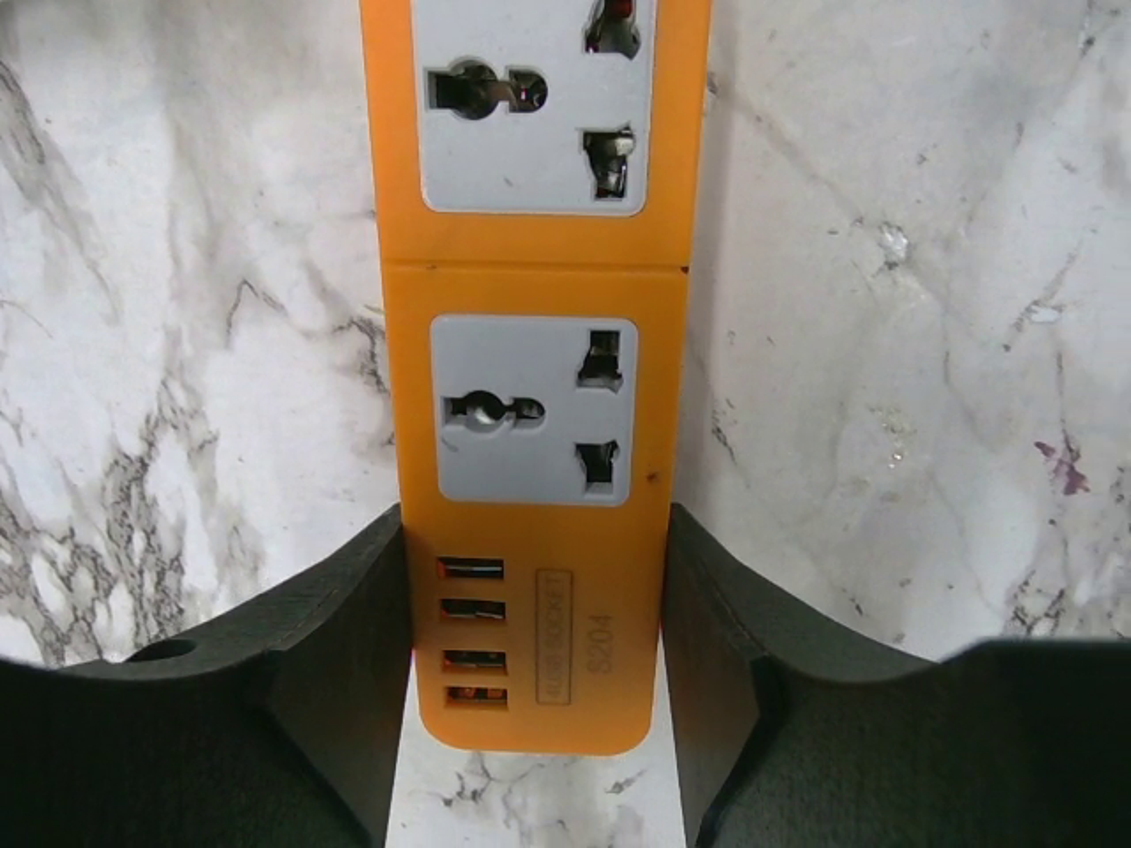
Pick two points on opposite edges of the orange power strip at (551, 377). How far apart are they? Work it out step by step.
Actual size: about 4.6 cm
Opposite edges: (391, 377), (679, 377)
Size in pixels = 679 - 391 = 288 px
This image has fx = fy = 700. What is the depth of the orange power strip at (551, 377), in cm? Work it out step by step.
Distance = focal length * actual size / size in pixels = 700 * 4.6 / 288 = 11.2 cm
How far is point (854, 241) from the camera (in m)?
0.129
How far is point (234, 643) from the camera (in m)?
0.076
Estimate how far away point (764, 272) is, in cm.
13.4
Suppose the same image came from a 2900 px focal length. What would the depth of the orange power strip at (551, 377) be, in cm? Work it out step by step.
Distance = focal length * actual size / size in pixels = 2900 * 4.6 / 288 = 46.3 cm
